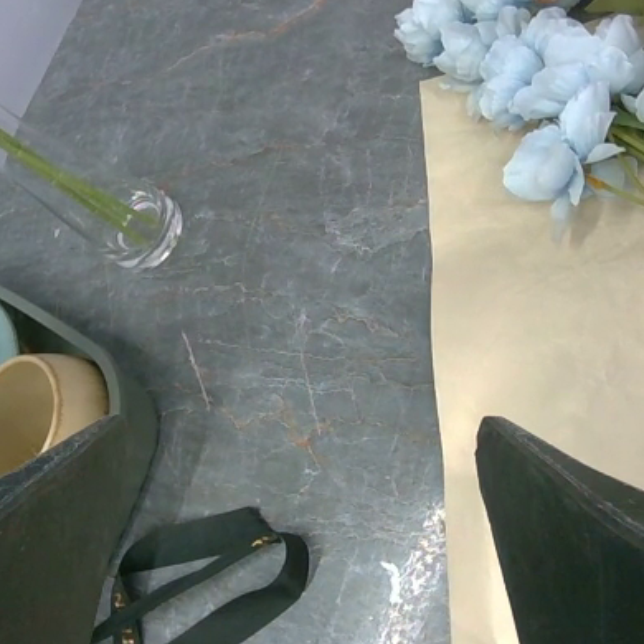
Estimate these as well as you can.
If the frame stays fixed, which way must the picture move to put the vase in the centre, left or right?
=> Right
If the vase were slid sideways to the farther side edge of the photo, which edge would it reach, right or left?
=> Right
